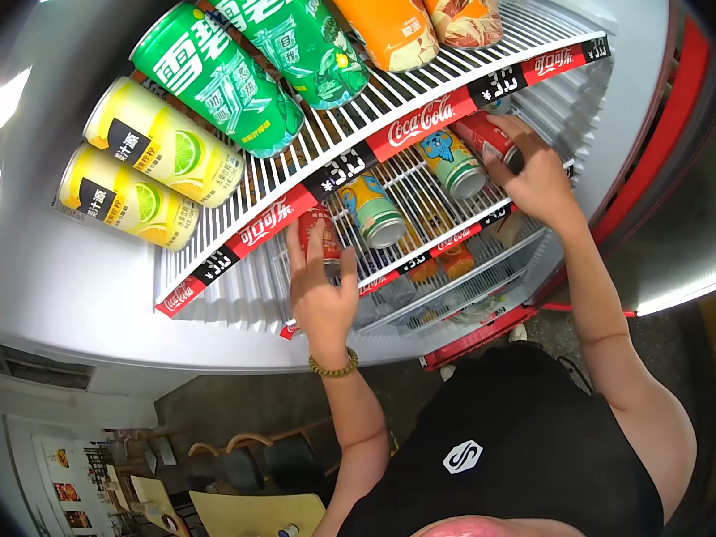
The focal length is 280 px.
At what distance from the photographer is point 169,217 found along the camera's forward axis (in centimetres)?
19.7

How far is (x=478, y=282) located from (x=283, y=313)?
80.4 cm

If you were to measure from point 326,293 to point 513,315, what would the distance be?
3.490ft

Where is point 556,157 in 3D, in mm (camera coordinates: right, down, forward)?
(225, -127, 234)

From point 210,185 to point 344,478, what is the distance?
397 mm

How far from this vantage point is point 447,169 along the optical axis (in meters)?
0.31

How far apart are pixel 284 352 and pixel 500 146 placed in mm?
408

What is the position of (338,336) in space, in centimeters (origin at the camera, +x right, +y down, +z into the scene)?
(-2.4, 8.6, 33.9)

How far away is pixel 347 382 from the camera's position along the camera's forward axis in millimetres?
371

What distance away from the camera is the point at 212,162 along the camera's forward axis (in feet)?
0.60

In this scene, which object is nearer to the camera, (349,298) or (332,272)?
(349,298)

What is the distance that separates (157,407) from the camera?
7.750 feet

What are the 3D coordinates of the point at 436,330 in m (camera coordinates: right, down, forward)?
(0.366, 0.287, 1.220)

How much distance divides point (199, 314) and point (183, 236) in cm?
10.2

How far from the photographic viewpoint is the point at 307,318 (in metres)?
0.35

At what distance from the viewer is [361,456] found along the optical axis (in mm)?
342

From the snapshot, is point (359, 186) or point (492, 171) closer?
point (492, 171)

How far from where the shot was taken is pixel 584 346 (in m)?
0.30

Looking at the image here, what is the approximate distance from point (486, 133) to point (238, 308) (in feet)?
1.28

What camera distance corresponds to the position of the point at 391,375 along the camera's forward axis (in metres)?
1.52
